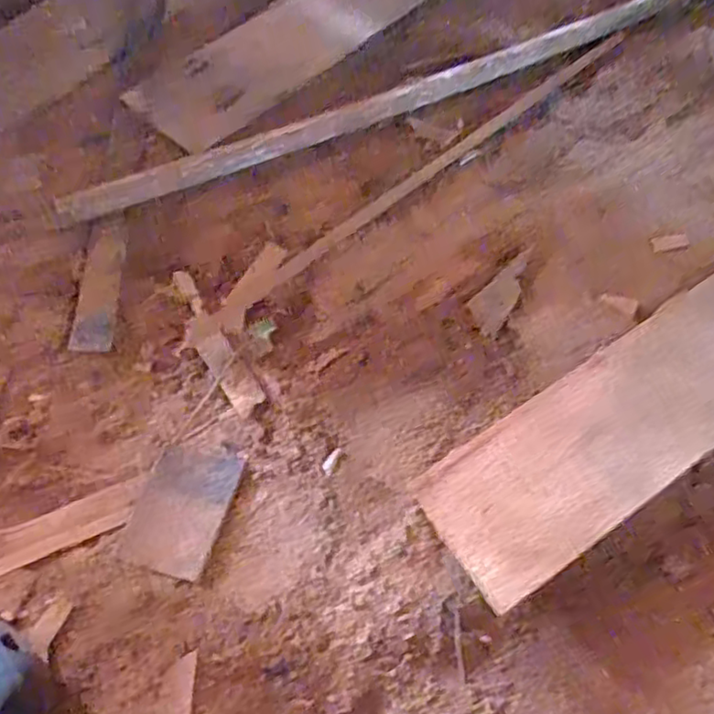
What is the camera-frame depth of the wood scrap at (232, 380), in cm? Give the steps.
Edge pixels: (207, 337), (254, 408)
Physical size across the view ≈ 7.5 cm
Apparent size = √((254 − 207)² + (408 − 337)²) = 85 px
Focal length ≈ 650 px
Depth = focal length × physical size ÷ apparent size = 650 × 7.5 ÷ 85 = 57.4 cm
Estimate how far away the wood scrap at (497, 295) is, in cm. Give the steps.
Edge pixels: (467, 310), (528, 252)
Physical size across the view ≈ 7.9 cm
Apparent size = √((528 − 467)² + (310 − 252)²) = 84 px
Depth = focal length × physical size ÷ apparent size = 650 × 7.9 ÷ 84 = 61.1 cm
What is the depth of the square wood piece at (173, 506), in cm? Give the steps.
Edge pixels: (205, 448), (154, 573)
Physical size across the view ≈ 10.8 cm
Apparent size = √((205 − 154)² + (573 − 448)²) = 135 px
Depth = focal length × physical size ÷ apparent size = 650 × 10.8 ÷ 135 = 52.0 cm
